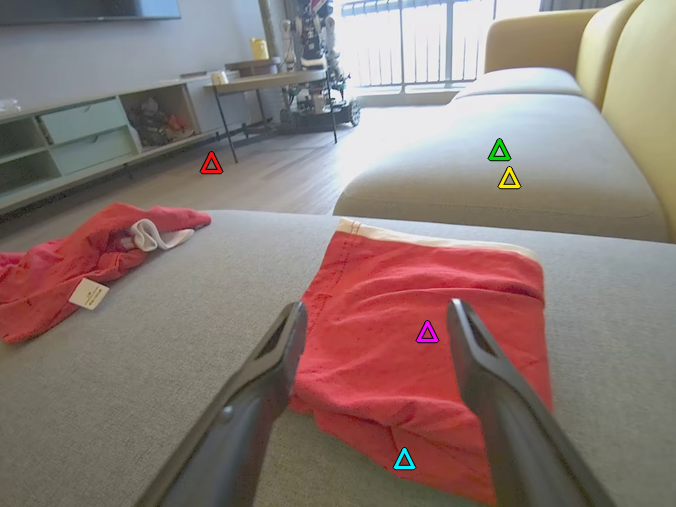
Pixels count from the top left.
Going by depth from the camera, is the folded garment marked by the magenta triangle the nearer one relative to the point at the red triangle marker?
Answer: yep
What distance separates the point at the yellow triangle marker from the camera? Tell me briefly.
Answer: 58.7 cm.
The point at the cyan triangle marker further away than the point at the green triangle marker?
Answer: nope
